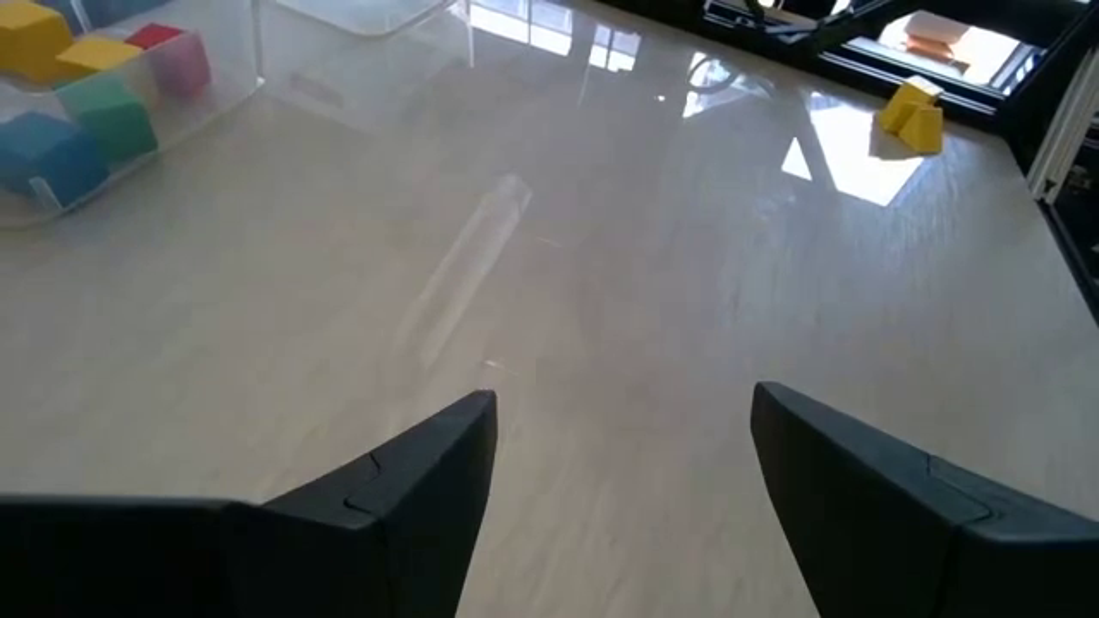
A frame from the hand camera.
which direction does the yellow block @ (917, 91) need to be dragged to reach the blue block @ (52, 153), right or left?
Left
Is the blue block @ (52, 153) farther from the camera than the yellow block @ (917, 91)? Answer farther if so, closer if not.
Closer
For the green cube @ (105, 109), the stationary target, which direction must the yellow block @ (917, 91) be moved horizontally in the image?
Left
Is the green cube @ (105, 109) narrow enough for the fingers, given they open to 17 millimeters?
No
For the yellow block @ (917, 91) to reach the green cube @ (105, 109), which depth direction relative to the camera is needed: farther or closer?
Closer
